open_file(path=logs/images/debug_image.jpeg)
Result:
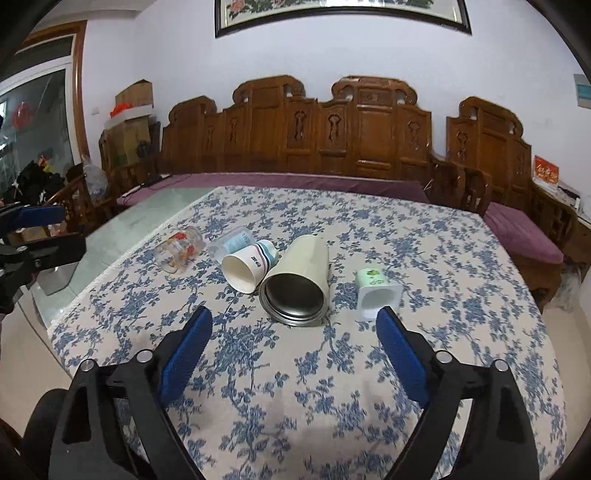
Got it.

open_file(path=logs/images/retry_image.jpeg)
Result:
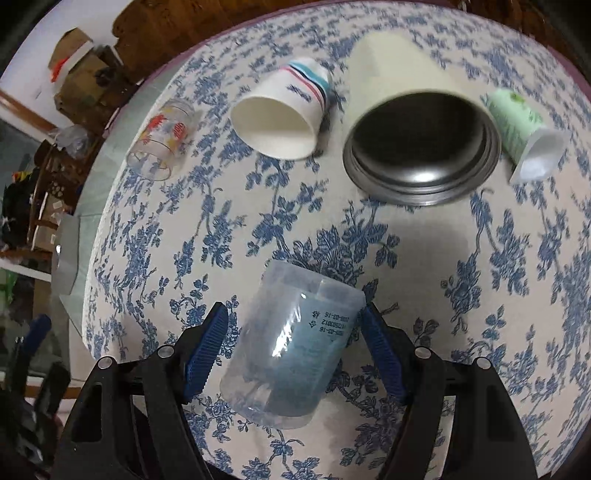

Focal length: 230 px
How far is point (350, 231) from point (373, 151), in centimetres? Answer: 5.6 centimetres.
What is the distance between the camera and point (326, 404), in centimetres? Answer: 12.6 centimetres.
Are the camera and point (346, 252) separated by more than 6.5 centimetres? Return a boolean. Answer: True
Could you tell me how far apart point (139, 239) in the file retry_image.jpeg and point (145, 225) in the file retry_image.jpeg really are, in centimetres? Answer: 2.0 centimetres.
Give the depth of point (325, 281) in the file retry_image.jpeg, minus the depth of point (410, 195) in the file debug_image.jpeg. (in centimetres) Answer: -90.6 centimetres.
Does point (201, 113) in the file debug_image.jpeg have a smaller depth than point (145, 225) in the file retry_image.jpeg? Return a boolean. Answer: False
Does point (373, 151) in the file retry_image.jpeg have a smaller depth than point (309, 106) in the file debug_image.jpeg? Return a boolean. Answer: True
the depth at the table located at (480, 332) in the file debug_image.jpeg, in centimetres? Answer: 25.0 centimetres.
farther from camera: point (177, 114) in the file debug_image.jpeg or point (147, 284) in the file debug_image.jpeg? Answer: Point (177, 114) in the file debug_image.jpeg.
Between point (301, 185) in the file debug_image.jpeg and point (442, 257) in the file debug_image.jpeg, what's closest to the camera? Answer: Point (442, 257) in the file debug_image.jpeg.
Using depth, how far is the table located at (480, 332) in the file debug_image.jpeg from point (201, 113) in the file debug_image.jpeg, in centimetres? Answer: 199.0 centimetres.
